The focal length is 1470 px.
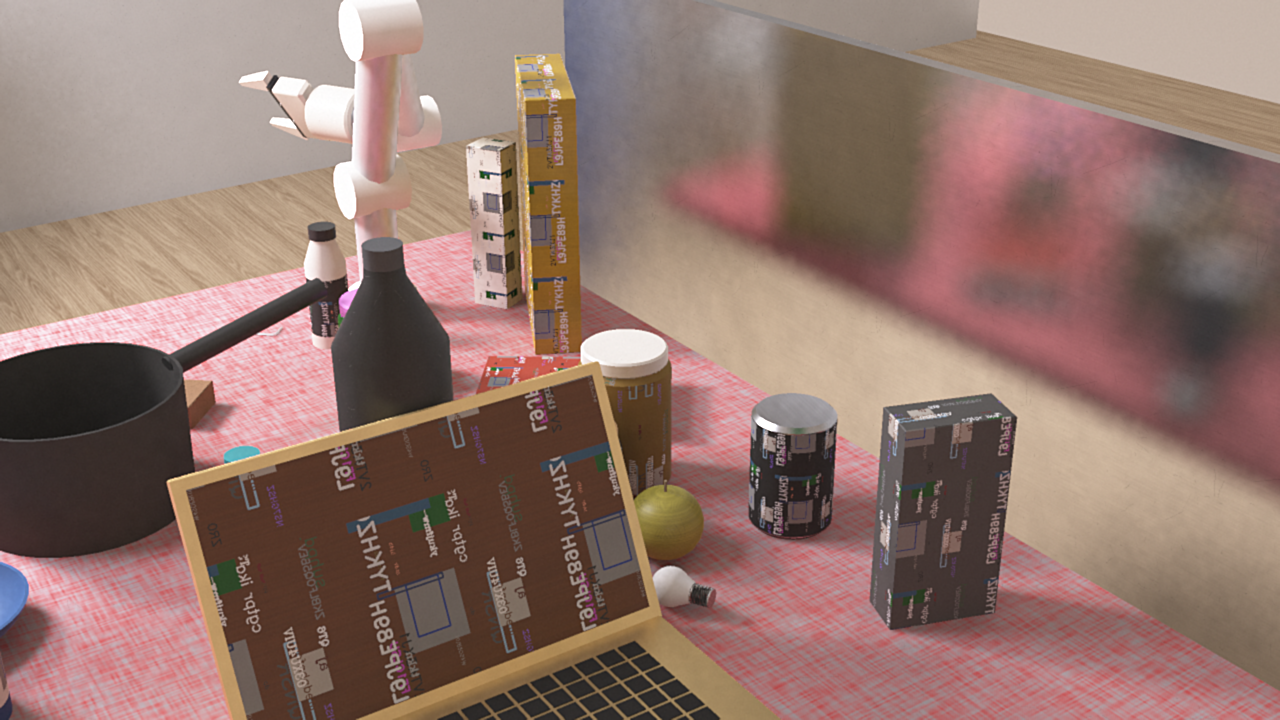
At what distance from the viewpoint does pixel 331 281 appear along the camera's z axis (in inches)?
63.65

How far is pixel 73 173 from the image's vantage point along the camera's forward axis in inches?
172.96

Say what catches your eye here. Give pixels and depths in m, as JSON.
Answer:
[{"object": "can", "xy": [792, 465], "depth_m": 1.246}, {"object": "box", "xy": [494, 222], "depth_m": 1.708}]

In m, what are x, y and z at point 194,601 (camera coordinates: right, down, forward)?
(-0.364, 0.197, 1.202)

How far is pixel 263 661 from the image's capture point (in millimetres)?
1003

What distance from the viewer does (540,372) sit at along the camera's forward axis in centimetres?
152.1

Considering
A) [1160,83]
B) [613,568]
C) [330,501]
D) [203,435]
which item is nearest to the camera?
[330,501]

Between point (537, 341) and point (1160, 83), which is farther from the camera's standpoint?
point (1160, 83)

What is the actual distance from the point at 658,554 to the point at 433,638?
238 millimetres

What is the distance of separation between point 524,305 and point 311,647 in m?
0.792

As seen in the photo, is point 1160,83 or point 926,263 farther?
point 1160,83

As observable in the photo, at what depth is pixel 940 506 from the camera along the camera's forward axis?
1121 mm

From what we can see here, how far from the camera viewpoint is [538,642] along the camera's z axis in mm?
1106

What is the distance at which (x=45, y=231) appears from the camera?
433.3cm

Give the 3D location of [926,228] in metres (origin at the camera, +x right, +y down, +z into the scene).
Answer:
(0.291, -0.134, 1.495)

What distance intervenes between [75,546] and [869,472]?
28.11 inches

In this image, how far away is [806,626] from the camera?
1.165 meters

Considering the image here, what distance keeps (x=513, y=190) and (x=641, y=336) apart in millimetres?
435
